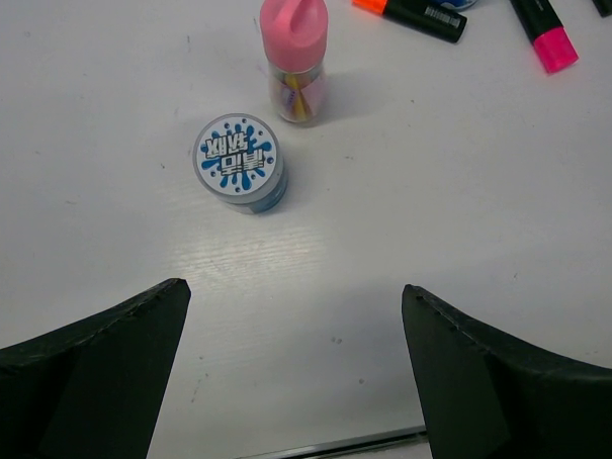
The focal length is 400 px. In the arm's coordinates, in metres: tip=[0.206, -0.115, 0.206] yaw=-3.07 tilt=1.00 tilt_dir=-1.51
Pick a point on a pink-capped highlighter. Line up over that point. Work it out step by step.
Pink-capped highlighter: at (541, 22)
Going straight down, the gripper lands at: (300, 291)
Offset right in the picture: about 0.210 m
Offset up in the picture: about 0.235 m
Picture right, in the arm's axes = (cos(yaw), sin(yaw)) = (cos(-3.07), sin(-3.07)) = (-0.997, -0.072)
Picture up, in the arm's axes = (-sin(yaw), cos(yaw)) = (0.072, -0.997)
Move = offset right * picture right + offset up * picture up = 0.210 * (-0.997, -0.072) + 0.235 * (0.072, -0.997) = (-0.192, -0.249) m
Target = tip + move = (0.206, -0.115) + (-0.192, -0.249) = (0.014, -0.364) m
Distance to move = sqrt((-0.192)^2 + (-0.249)^2) = 0.314 m
Already lined up (within 0.02 m)? 0.314 >= 0.02, so no
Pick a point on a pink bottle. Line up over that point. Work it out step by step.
Pink bottle: at (293, 24)
Going straight down, the gripper lands at: (300, 291)
Offset right in the picture: about -0.003 m
Offset up in the picture: about 0.155 m
Picture right, in the arm's axes = (cos(yaw), sin(yaw)) = (cos(-3.07), sin(-3.07)) = (-0.997, -0.072)
Picture up, in the arm's axes = (-sin(yaw), cos(yaw)) = (0.072, -0.997)
Move = offset right * picture right + offset up * picture up = -0.003 * (-0.997, -0.072) + 0.155 * (0.072, -0.997) = (0.014, -0.154) m
Target = tip + move = (0.206, -0.115) + (0.014, -0.154) = (0.220, -0.269) m
Distance to move = sqrt(0.014^2 + (-0.154)^2) = 0.155 m
Already lined up (within 0.02 m)? 0.155 >= 0.02, so no
